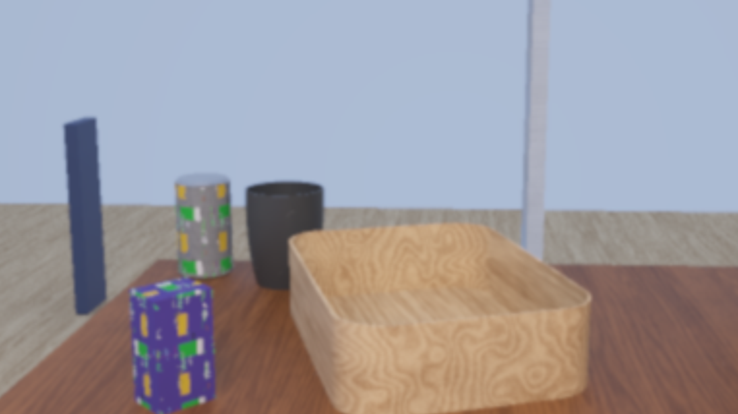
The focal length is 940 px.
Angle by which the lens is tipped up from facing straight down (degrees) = 78
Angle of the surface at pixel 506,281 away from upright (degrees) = 0
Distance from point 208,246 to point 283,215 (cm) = 12
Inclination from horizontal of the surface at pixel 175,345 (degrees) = 90
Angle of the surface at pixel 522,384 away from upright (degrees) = 0
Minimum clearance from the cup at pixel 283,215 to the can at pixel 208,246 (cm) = 3
